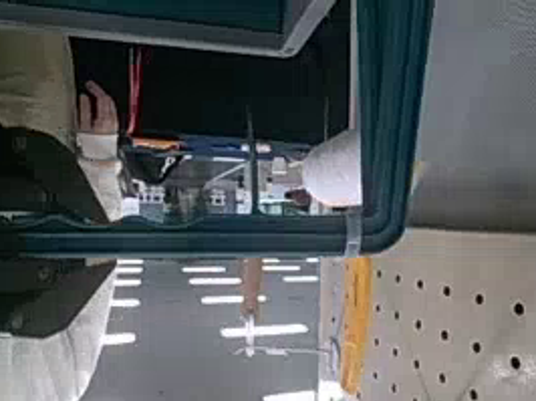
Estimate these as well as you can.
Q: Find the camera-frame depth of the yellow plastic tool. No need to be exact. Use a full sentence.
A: In camera coordinates, the yellow plastic tool has a depth of 26 centimeters.
